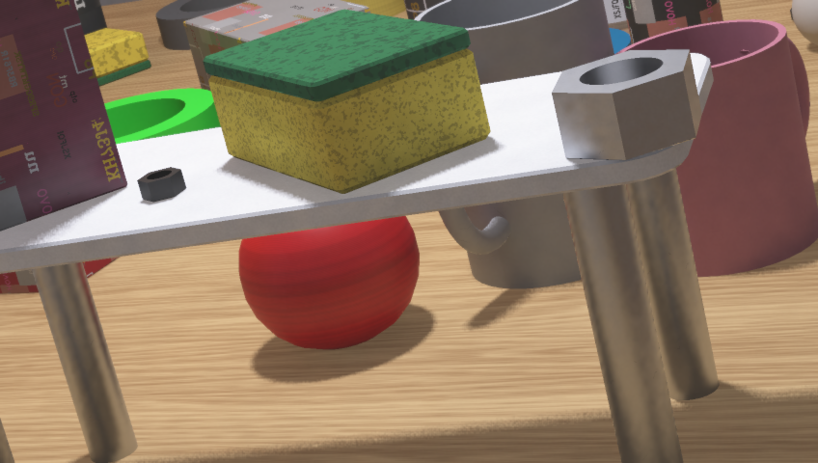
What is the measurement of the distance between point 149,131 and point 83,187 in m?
0.381

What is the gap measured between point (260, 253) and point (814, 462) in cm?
25.5

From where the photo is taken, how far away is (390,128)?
23.29 inches

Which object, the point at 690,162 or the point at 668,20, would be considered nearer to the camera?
the point at 690,162

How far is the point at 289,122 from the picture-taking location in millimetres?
602

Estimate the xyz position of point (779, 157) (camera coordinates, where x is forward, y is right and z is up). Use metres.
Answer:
(0.772, 0.146, 0.029)

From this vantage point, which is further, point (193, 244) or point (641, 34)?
point (641, 34)

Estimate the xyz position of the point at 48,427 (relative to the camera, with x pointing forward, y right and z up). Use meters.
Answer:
(0.796, -0.147, -0.080)

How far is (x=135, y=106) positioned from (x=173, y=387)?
33.2 cm

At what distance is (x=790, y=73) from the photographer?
77.6 centimetres

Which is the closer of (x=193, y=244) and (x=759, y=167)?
(x=193, y=244)

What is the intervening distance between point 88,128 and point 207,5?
891 mm

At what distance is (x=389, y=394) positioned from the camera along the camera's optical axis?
2.449 feet

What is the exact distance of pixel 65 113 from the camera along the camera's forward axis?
0.643 metres

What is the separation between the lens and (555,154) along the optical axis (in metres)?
0.578

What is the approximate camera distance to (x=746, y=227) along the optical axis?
77.4 cm

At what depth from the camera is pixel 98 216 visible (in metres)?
0.631

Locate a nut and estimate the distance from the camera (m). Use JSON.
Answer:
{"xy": [627, 104], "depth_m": 0.552}
